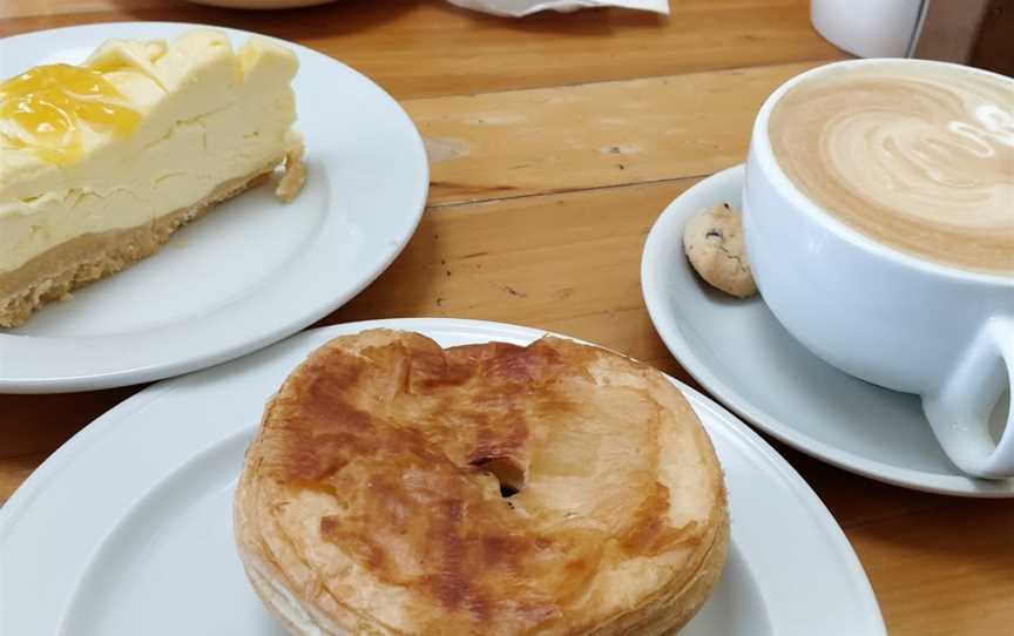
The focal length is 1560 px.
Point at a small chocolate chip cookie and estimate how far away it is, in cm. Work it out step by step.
Location: (720, 250)
Edges: (701, 210), (741, 297)
Apparent size = sqrt((741 - 701)**2 + (297 - 210)**2) = 96 px
Real size ~ 3.0 cm
Depth = focal length * real size / apparent size = 1560 * 3.0 / 96 = 48.8 cm
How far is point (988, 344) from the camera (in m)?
0.417
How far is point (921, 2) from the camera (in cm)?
63.2
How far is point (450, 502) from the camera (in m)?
0.373
